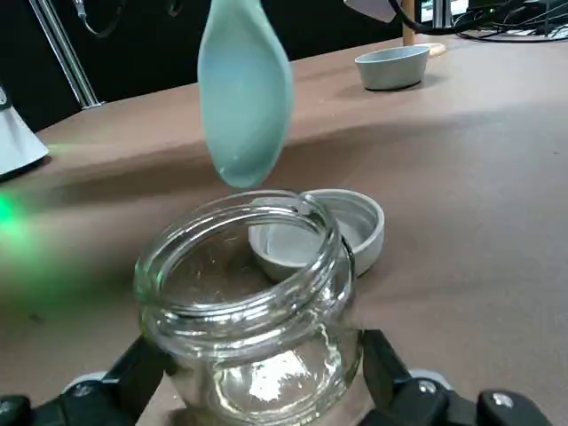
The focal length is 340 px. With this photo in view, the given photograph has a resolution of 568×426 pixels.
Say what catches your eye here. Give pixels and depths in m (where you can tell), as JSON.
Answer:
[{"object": "pale green IKEA spoon", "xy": [243, 98], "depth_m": 0.215}, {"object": "low grey metal cup", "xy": [365, 240]}, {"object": "transparent spice bottle", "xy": [247, 301]}]

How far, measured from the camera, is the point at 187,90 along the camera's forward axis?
3.300ft

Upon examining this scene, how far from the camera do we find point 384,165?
12.44 inches

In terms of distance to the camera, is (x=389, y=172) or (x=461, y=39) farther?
(x=461, y=39)

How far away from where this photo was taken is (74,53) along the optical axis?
1067mm

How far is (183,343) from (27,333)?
159mm

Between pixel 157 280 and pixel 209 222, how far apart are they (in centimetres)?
4.6

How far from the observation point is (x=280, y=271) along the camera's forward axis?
18.9 cm

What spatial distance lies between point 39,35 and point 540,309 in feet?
4.307

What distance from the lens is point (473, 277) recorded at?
0.180m

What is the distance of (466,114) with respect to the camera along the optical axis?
1.274 feet

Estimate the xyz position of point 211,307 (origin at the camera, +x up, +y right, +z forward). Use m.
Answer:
(-0.032, -0.025, 0.119)

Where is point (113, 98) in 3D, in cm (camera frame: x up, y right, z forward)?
(38.6, -56.9, 112.9)

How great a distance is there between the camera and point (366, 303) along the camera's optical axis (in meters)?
0.180

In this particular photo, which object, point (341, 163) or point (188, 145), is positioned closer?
point (341, 163)

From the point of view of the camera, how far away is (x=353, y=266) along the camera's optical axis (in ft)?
0.569

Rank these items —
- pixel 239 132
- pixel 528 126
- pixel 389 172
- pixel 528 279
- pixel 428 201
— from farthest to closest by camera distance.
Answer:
pixel 528 126, pixel 389 172, pixel 428 201, pixel 239 132, pixel 528 279

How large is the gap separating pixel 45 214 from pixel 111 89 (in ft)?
2.929
